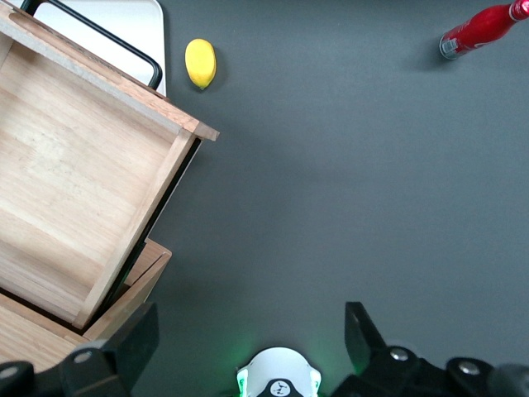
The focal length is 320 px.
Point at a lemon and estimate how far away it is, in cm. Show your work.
Location: (201, 62)
Edges: (200, 38), (200, 88)
Size in pixels = 88 - 38 = 50 px
Physical size: about 8.7 cm
Depth = focal length * physical size / size in pixels = 320 * 8.7 / 50 = 55.7 cm
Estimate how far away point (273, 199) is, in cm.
66.3
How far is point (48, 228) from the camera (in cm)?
45.2
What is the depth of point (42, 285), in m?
0.410
